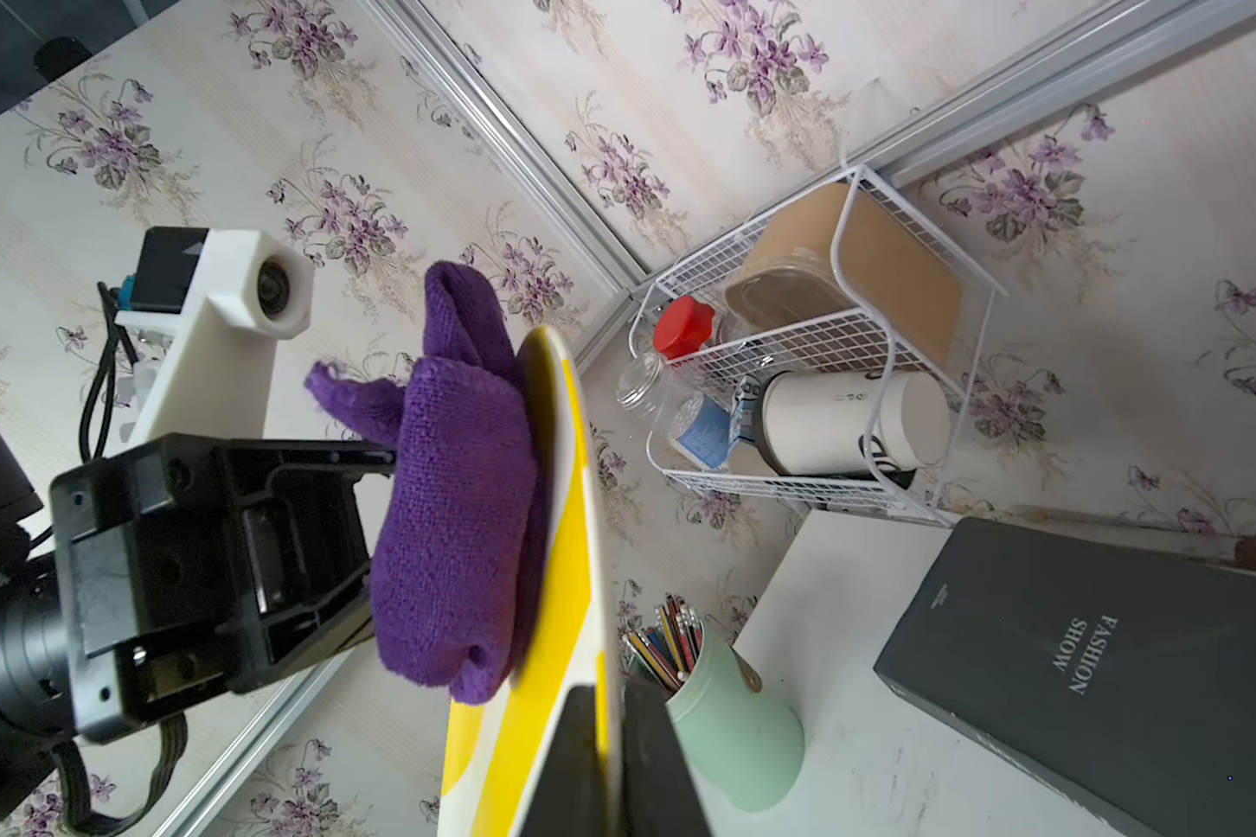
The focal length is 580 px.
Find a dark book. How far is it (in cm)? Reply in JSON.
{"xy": [1159, 680], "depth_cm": 38.3}
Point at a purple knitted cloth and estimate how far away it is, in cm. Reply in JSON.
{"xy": [461, 544], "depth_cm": 13.1}
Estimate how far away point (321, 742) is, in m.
0.616
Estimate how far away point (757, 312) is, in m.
0.474
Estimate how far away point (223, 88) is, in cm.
61.3
